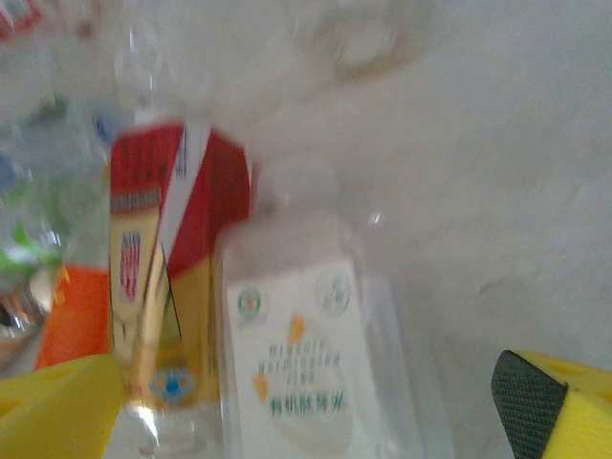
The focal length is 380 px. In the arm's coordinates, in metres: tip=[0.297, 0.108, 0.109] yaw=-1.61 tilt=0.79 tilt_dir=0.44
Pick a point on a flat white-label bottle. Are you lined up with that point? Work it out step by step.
Flat white-label bottle: at (306, 363)
Where the gripper would land if lowered straight down: (366, 354)
Error right in the image ≈ -0.024 m
Error up in the image ≈ -0.005 m
Image right, in the arm's axes = (cos(yaw), sin(yaw)) = (cos(-1.61), sin(-1.61)) = (-0.039, -0.999)
Image up, in the arm's axes = (-sin(yaw), cos(yaw)) = (0.999, -0.039)
Move = error right · image right + error up · image up = -0.024 · (-0.039, -0.999) + (-0.005) · (0.999, -0.039) = (-0.004, 0.024) m
Target = tip + move = (0.297, 0.108) + (-0.004, 0.024) = (0.293, 0.132) m
Length of the move = √((-0.004)² + 0.024²) = 0.024 m
Lined up (within 0.02 m)? 0.024 ≥ 0.02, so no
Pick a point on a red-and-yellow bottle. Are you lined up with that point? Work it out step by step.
Red-and-yellow bottle: at (163, 268)
Where the gripper would land if lowered straight down: (366, 354)
Error right in the image ≈ -0.092 m
Error up in the image ≈ 0.036 m
Image right, in the arm's axes = (cos(yaw), sin(yaw)) = (cos(-1.61), sin(-1.61)) = (-0.039, -0.999)
Image up, in the arm's axes = (-sin(yaw), cos(yaw)) = (0.999, -0.039)
Move = error right · image right + error up · image up = -0.092 · (-0.039, -0.999) + 0.036 · (0.999, -0.039) = (0.040, 0.091) m
Target = tip + move = (0.297, 0.108) + (0.040, 0.091) = (0.337, 0.199) m
Length of the move = √(0.040² + 0.091²) = 0.099 m
Lined up (within 0.02 m)? 0.099 ≥ 0.02, so no
